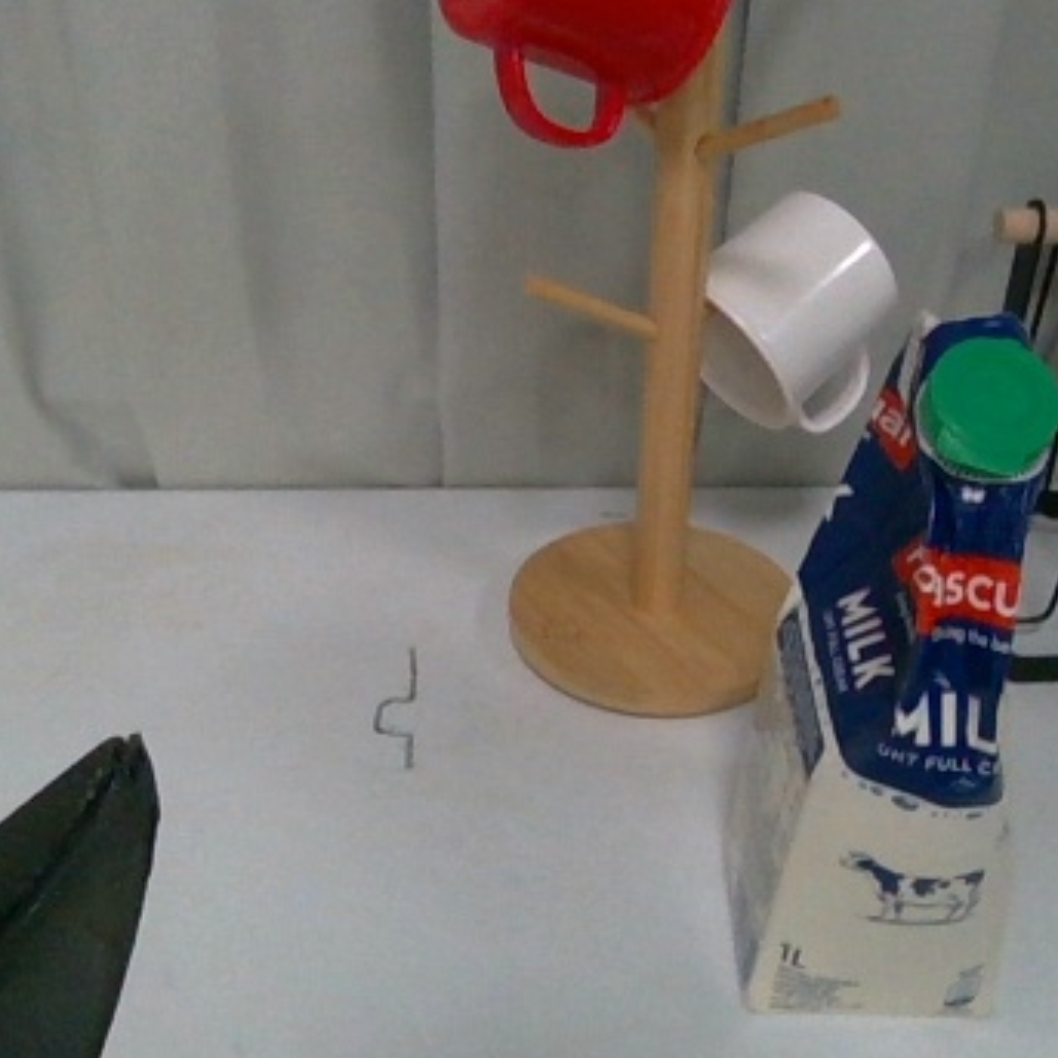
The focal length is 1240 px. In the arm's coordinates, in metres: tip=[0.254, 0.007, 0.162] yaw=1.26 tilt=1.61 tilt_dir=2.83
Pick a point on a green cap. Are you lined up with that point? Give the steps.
Green cap: pixel (994, 408)
Where the gripper would land if it went straight down: below the picture
Error right in the picture: about 0.096 m
Error up in the picture: about 0.166 m
Picture right, in the arm's axes = (cos(yaw), sin(yaw)) = (cos(1.26), sin(1.26)) = (0.306, 0.952)
Picture up, in the arm's axes = (-sin(yaw), cos(yaw)) = (-0.952, 0.306)
Move = error right * picture right + error up * picture up = 0.096 * (0.306, 0.952) + 0.166 * (-0.952, 0.306) = (-0.129, 0.142) m
New position = tip + move = (0.254, 0.007) + (-0.129, 0.142) = (0.125, 0.149) m
Distance to move = sqrt((-0.129)^2 + 0.142^2) = 0.192 m
Lined up (within 0.02 m)? 0.192 >= 0.02, so no
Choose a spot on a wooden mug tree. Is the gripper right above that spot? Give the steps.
Wooden mug tree: pixel (643, 618)
Where the gripper would land if it went straight down: below the picture
Error right in the picture: about 0.047 m
Error up in the picture: about 0.349 m
Picture right, in the arm's axes = (cos(yaw), sin(yaw)) = (cos(1.26), sin(1.26)) = (0.306, 0.952)
Picture up, in the arm's axes = (-sin(yaw), cos(yaw)) = (-0.952, 0.306)
Move = error right * picture right + error up * picture up = 0.047 * (0.306, 0.952) + 0.349 * (-0.952, 0.306) = (-0.318, 0.152) m
New position = tip + move = (0.254, 0.007) + (-0.318, 0.152) = (-0.064, 0.159) m
Distance to move = sqrt((-0.318)^2 + 0.152^2) = 0.352 m
Lined up (within 0.02 m)? 0.352 >= 0.02, so no
